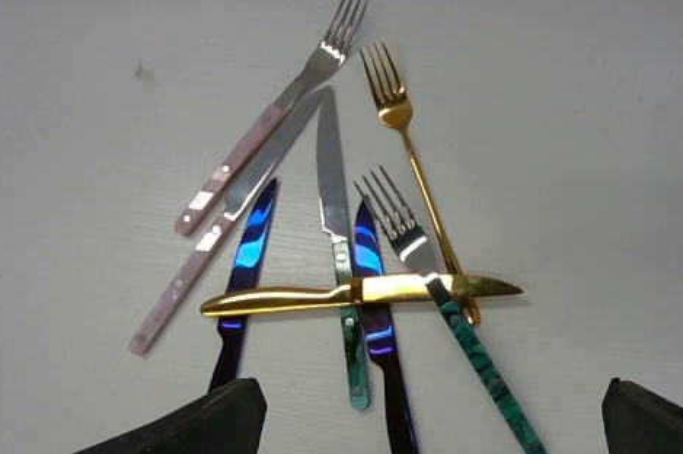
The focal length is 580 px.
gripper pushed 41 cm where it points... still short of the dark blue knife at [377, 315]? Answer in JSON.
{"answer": false}
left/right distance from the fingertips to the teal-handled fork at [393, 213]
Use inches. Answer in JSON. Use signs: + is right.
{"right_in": -1.0}
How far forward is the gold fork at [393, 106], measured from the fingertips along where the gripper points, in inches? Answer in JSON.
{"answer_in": 11.7}
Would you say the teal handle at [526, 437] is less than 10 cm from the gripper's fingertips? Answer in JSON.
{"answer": false}
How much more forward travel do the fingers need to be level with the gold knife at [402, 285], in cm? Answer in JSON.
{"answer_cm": 18.1}
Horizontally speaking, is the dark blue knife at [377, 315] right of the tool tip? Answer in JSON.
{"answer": false}
